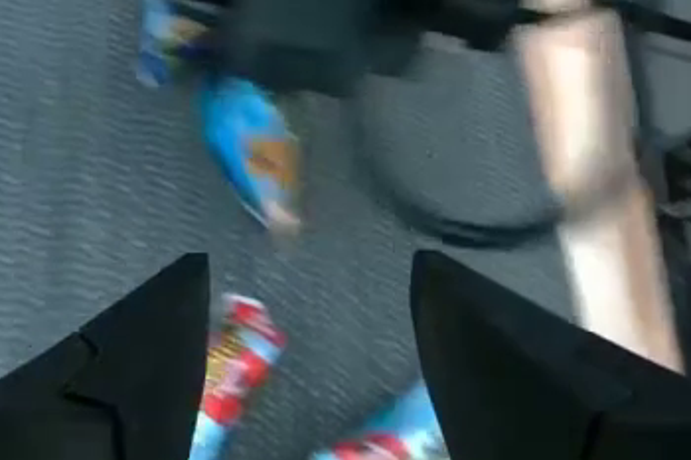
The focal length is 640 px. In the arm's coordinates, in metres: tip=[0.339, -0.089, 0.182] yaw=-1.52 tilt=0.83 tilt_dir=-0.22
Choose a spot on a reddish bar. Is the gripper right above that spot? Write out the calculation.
Reddish bar: pixel (237, 364)
Going straight down, the gripper lands at: (161, 399)
Error right in the picture ≈ 0.026 m
Error up in the picture ≈ 0.012 m
Picture right, in the arm's axes = (cos(yaw), sin(yaw)) = (cos(-1.52), sin(-1.52)) = (0.051, -0.999)
Picture up, in the arm's axes = (-sin(yaw), cos(yaw)) = (0.999, 0.051)
Move = error right × picture right + error up × picture up = 0.026 × (0.051, -0.999) + 0.012 × (0.999, 0.051) = (0.013, -0.025) m
Target = tip + move = (0.339, -0.089) + (0.013, -0.025) = (0.352, -0.114) m
Distance to move = √(0.013² + (-0.025)²) = 0.028 m
Lined up (within 0.02 m)? 0.028 ≥ 0.02, so no
